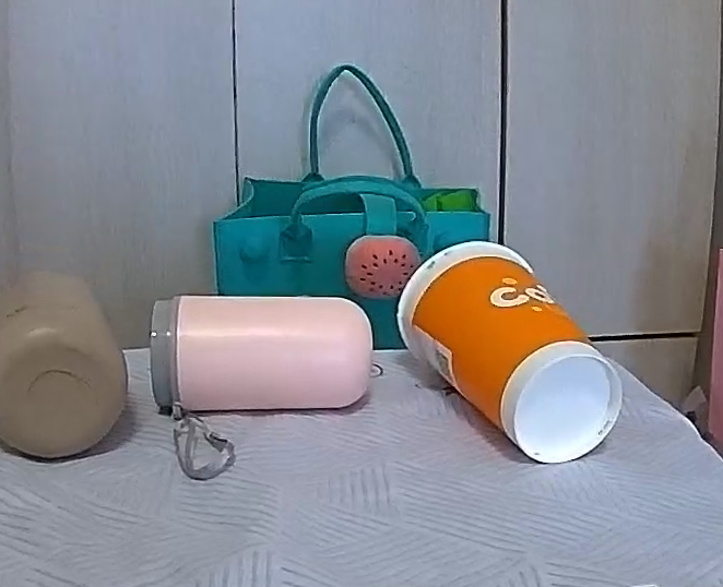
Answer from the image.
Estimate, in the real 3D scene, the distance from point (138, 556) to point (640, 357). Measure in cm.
about 103.0 cm
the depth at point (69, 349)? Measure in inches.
about 13.9 in
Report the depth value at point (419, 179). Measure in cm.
about 105.8 cm
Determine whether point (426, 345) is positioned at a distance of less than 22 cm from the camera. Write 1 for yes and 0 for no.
0
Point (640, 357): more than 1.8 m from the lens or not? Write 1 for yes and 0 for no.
0
